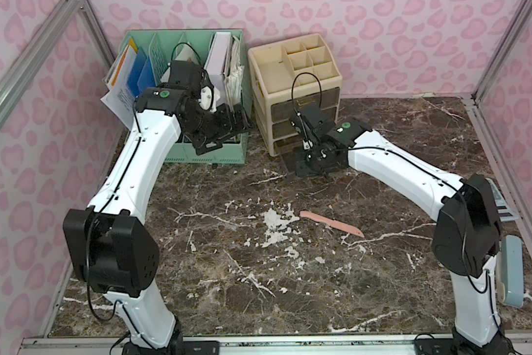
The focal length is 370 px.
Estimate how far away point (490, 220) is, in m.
0.530
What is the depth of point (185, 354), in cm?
75.5
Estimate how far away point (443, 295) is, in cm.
83.5
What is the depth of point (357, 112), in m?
1.199
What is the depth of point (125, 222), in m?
0.456
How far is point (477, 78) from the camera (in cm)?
122.1
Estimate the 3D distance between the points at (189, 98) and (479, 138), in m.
0.942
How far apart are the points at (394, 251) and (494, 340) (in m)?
0.289
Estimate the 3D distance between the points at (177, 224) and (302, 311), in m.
0.382
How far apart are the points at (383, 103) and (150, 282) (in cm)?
92.6
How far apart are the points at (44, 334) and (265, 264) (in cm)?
52.2
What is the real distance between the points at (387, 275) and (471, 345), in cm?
24.0
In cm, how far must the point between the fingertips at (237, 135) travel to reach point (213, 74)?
20.0
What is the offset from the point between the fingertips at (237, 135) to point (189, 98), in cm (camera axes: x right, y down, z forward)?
-5.2, -6.6, -22.9
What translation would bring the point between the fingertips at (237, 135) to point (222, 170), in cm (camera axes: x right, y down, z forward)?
-7.1, 10.6, 21.0
